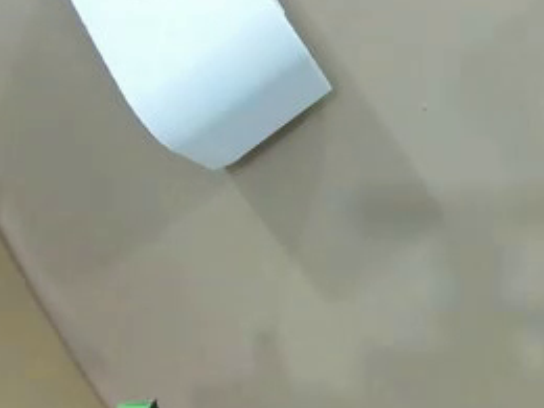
Q1. Need depth of the point at (x=93, y=63) from the camera.
Options: 28.3 cm | 16.1 cm | 9.2 cm
A1. 28.3 cm

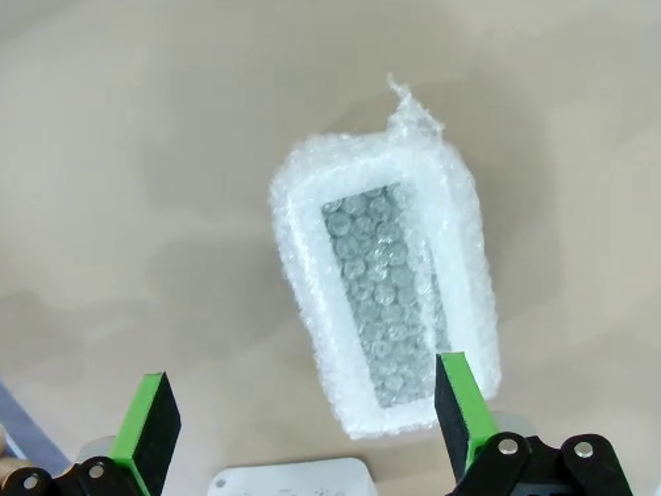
Q2. Need depth of the point at (x=182, y=15) from the camera.
Options: 13.5 cm | 30.8 cm | 46.4 cm | 20.4 cm
A2. 20.4 cm

